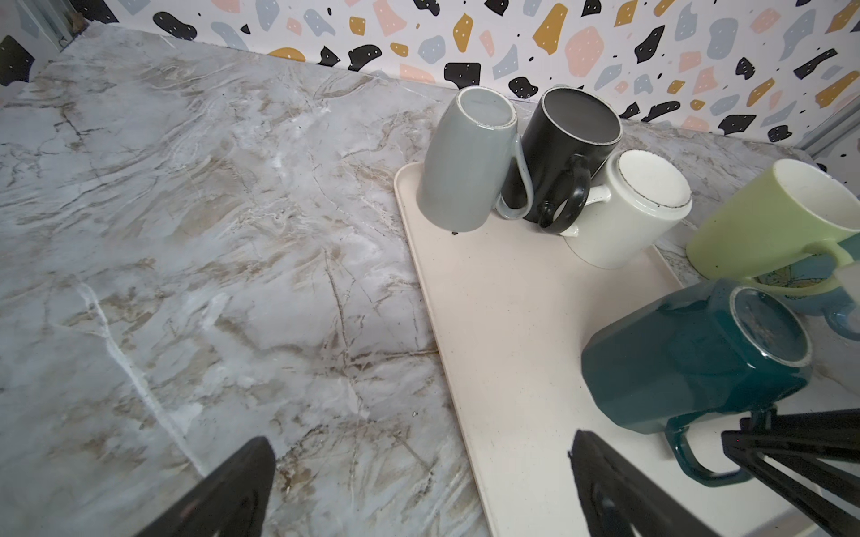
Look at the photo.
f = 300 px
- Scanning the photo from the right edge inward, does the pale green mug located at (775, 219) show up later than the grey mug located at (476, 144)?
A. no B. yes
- A
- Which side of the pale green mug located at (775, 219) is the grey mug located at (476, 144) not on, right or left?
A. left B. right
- B
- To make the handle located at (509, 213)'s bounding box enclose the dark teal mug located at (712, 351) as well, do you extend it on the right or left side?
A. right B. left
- A
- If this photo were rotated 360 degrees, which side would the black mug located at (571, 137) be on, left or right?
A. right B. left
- A
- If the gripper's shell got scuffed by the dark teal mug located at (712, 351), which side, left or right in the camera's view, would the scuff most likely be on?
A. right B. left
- A
